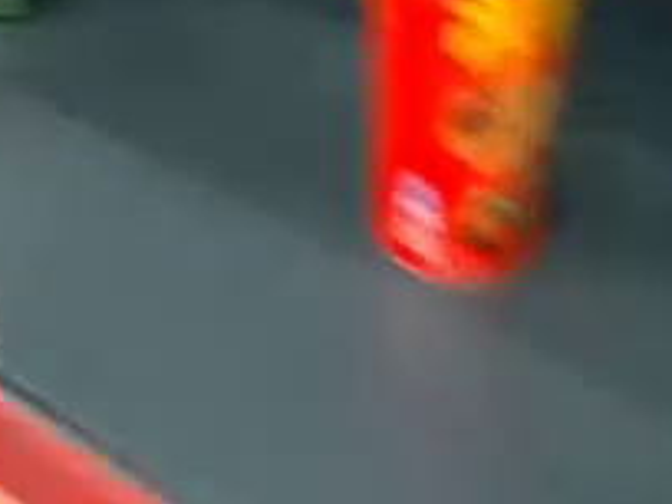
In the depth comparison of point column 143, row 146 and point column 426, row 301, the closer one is point column 426, row 301.
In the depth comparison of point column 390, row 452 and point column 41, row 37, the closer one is point column 390, row 452.
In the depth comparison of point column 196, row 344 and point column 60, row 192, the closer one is point column 196, row 344.
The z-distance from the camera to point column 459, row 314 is 44.9 centimetres.
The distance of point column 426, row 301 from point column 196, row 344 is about 9.8 centimetres.
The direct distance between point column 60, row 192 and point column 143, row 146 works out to 5.0 centimetres.
